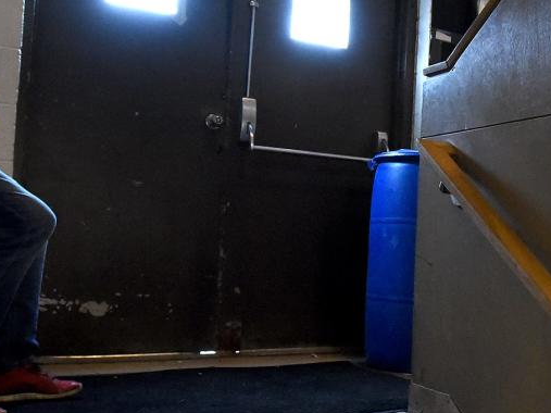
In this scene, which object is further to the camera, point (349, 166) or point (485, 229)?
point (349, 166)

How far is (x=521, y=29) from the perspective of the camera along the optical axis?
6.94 feet

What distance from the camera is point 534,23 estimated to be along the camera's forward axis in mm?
2067

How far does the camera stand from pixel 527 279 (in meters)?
1.86

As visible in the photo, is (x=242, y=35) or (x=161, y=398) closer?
(x=161, y=398)

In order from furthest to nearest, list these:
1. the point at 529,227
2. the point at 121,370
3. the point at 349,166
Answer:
the point at 349,166 → the point at 121,370 → the point at 529,227

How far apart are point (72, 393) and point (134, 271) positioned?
796 mm

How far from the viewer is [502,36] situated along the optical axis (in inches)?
86.3

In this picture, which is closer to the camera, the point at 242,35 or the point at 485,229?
the point at 485,229

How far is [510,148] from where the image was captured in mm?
2139

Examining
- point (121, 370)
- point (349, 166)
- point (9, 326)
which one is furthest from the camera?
point (349, 166)

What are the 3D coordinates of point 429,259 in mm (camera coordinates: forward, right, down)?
(2471, 511, 174)

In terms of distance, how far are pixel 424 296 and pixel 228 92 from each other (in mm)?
1487

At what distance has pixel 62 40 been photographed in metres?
3.26

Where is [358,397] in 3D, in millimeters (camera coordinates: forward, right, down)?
(2690, 298, 675)

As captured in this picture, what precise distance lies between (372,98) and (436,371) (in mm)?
1784

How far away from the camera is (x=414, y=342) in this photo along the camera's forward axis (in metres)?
2.52

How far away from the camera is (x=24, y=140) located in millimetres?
3197

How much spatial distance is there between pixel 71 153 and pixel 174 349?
3.03ft

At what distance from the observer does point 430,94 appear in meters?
2.53

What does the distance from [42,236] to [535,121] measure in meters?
1.42

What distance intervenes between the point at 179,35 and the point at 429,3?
4.08ft

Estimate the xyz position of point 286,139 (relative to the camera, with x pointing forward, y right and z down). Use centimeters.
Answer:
(362, 6, -31)
